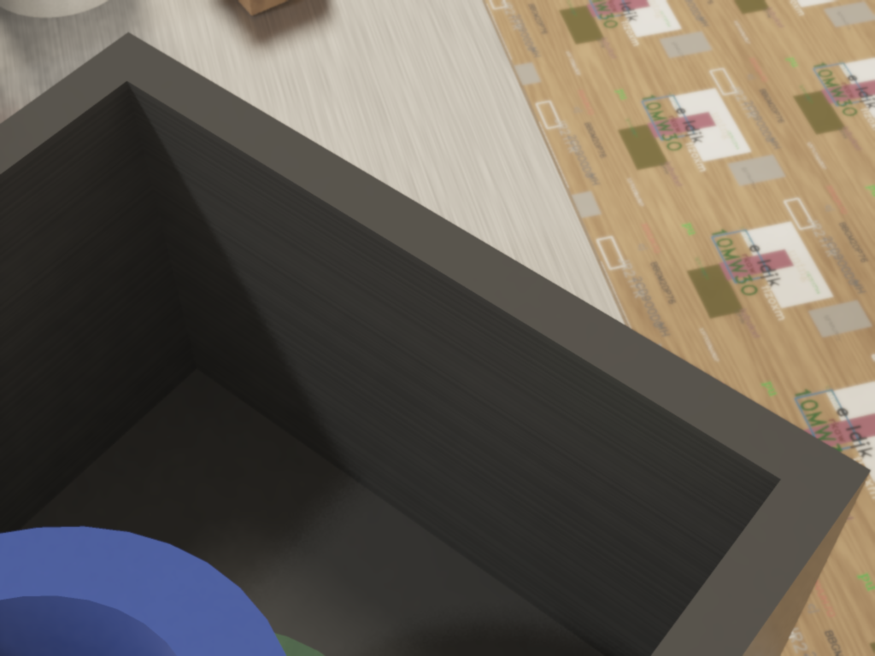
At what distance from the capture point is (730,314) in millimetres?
1541

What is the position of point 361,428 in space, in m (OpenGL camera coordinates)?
(-0.020, -0.027, -0.363)

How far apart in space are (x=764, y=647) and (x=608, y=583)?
0.066 m

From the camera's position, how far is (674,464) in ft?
0.903

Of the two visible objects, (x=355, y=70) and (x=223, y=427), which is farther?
(x=355, y=70)

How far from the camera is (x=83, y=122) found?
1.035 feet

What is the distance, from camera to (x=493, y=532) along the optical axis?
352 millimetres

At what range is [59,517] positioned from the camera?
1.255 feet

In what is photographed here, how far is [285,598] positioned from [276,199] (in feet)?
0.385

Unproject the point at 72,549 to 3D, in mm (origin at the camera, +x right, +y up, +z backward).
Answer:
(-72, -44, -268)

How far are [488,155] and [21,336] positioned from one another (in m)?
0.192

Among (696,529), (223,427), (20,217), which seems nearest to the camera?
(696,529)

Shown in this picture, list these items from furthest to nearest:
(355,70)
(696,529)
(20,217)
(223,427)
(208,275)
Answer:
(355,70) → (223,427) → (208,275) → (20,217) → (696,529)

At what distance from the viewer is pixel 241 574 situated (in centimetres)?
37.2

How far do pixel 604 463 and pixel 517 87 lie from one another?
0.762ft

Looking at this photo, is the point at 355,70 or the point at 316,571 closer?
the point at 316,571

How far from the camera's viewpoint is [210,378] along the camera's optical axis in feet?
1.350

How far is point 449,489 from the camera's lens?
1.157 ft

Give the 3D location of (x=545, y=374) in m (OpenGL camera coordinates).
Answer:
(0.023, -0.010, -0.285)

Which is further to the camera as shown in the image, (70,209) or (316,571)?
(316,571)

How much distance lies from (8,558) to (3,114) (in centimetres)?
25.8

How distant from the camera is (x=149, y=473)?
1.283 feet

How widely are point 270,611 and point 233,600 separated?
112 mm
